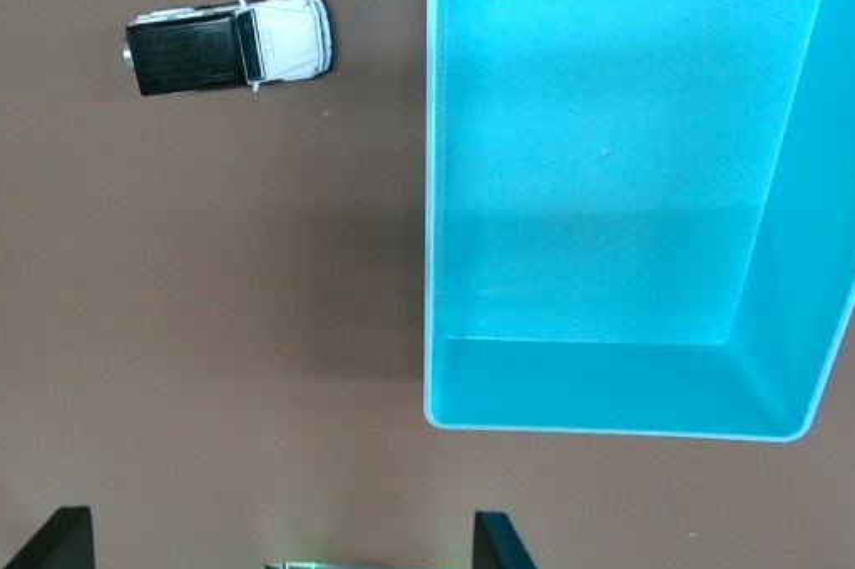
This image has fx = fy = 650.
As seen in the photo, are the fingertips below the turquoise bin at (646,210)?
yes
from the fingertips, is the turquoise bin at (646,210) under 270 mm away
no
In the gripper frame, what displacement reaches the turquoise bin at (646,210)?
234 mm to the right / 83 mm up / 297 mm forward
